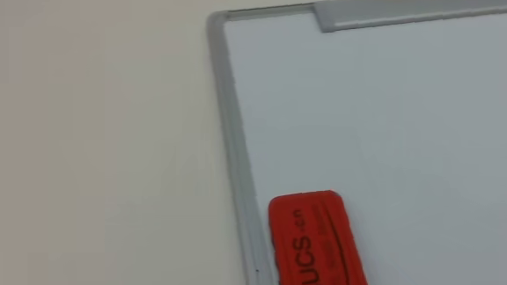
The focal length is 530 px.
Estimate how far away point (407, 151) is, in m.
0.469
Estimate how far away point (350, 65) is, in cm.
53.8
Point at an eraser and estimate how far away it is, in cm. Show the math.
Position in the image: (319, 266)
Endpoints: (279, 273), (359, 259)
Size in the image = √((359 - 279)² + (273 - 259)²) = 81 px
True size ≈ 5.8 cm
Distance from the camera = focal length × true size / size in the image = 530 × 5.8 / 81 = 38.0 cm
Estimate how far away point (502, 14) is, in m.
0.591
